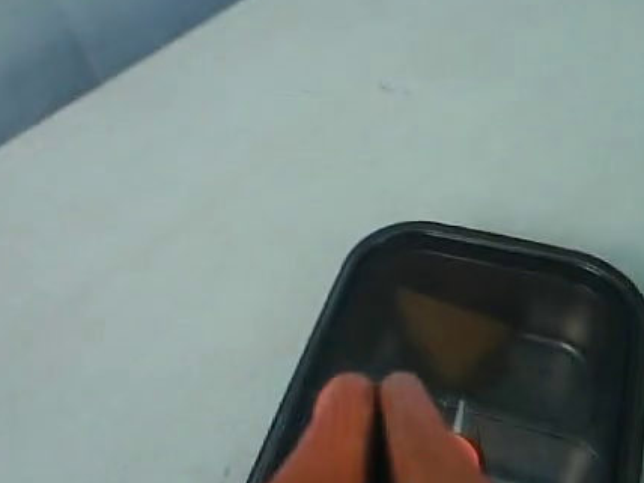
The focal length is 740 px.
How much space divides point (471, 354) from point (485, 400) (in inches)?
1.05

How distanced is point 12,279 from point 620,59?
469mm

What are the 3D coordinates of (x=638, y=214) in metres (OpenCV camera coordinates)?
(0.206, -0.018, 0.472)

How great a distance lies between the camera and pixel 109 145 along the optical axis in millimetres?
570

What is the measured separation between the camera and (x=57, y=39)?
0.626 metres

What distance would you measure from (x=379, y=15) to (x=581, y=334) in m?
0.358

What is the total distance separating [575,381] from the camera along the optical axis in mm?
389

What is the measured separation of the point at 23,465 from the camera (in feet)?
1.353

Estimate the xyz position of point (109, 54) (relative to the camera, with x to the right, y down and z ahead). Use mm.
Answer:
(-186, -164, 665)

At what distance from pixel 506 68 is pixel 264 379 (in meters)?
0.318

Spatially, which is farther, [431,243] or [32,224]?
[32,224]

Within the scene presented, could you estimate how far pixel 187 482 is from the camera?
0.395 metres

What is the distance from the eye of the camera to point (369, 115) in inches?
22.09

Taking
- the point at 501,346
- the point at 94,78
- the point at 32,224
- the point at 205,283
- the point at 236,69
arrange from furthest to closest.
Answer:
the point at 94,78 → the point at 236,69 → the point at 32,224 → the point at 205,283 → the point at 501,346

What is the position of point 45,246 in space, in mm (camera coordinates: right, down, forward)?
(-184, 3, 513)

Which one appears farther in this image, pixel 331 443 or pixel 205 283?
pixel 205 283

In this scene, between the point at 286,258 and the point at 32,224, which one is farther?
the point at 32,224

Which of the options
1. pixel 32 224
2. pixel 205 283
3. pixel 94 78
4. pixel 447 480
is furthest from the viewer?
pixel 94 78

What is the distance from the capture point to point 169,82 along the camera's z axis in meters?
0.612

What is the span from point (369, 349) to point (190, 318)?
13.1 cm

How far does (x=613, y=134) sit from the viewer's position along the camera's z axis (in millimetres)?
518

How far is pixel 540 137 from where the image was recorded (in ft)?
1.724

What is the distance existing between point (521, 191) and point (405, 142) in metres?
0.094
